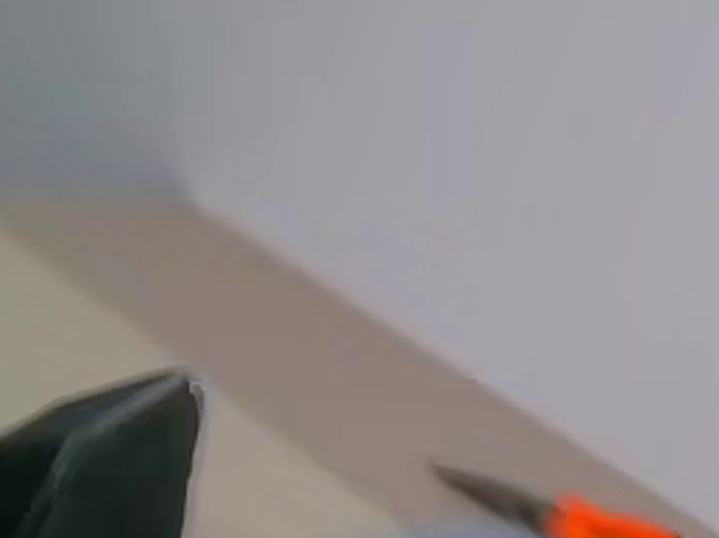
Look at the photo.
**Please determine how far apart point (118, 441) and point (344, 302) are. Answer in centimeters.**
75.2 cm

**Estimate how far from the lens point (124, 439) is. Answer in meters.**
0.082 m

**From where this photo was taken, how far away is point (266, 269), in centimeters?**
86.4 cm

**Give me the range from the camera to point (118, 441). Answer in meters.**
0.081 m

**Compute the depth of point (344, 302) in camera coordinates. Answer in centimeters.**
83.3 cm

